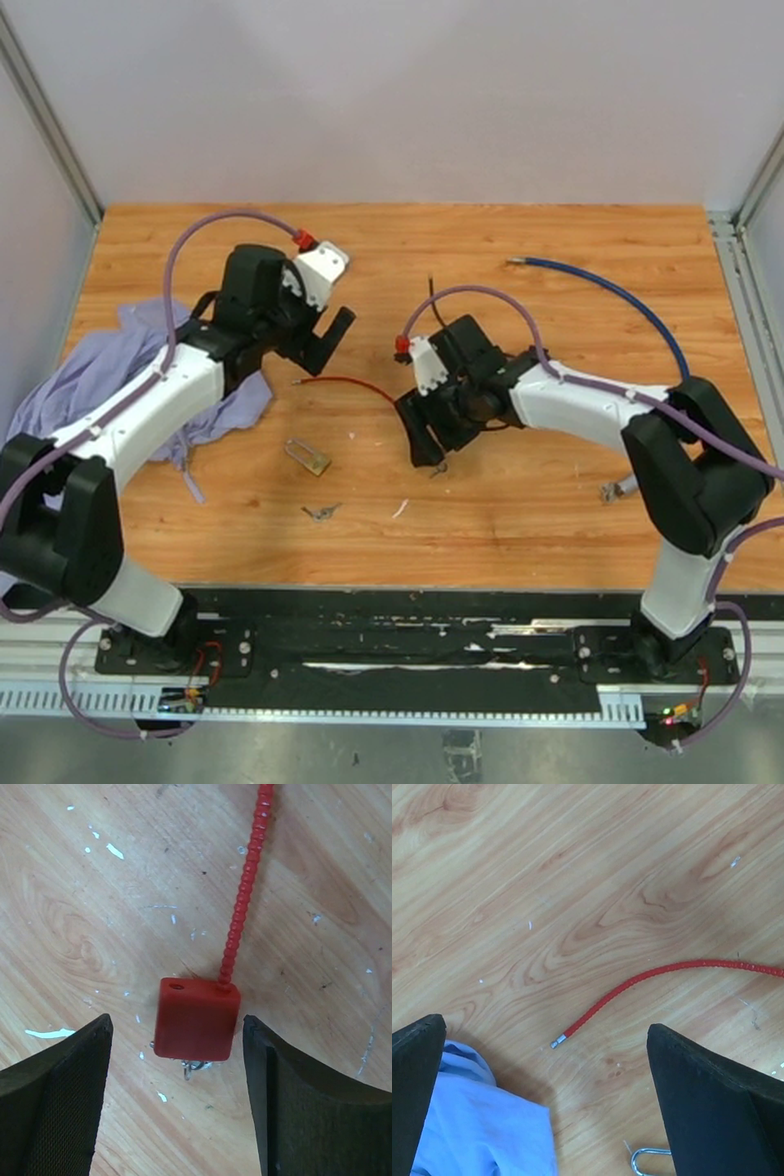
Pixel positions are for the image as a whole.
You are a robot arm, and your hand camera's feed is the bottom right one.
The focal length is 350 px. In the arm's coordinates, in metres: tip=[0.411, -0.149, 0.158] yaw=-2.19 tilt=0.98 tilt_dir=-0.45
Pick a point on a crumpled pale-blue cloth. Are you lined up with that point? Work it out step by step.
Crumpled pale-blue cloth: pixel (472, 1119)
Spot straight below the gripper: (591, 1022)
Gap right in the image ≈ -0.072 m
Gap up in the image ≈ -0.066 m
Image right, in the arm's axes = (cos(yaw), sin(yaw)) = (cos(-2.19), sin(-2.19)) = (-0.580, -0.814)
Image up, in the arm's axes = (-sin(yaw), cos(yaw)) = (0.814, -0.580)
Move = gap right × image right + gap up × image up = -0.072 × (-0.580, -0.814) + (-0.066) × (0.814, -0.580) = (-0.012, 0.097) m
New position = tip + move = (0.411, -0.149) + (-0.012, 0.097) = (0.399, -0.052) m
Length of the move = √((-0.012)² + 0.097²) = 0.098 m
Lined up (within 0.02 m)? 0.098 ≥ 0.02, so no
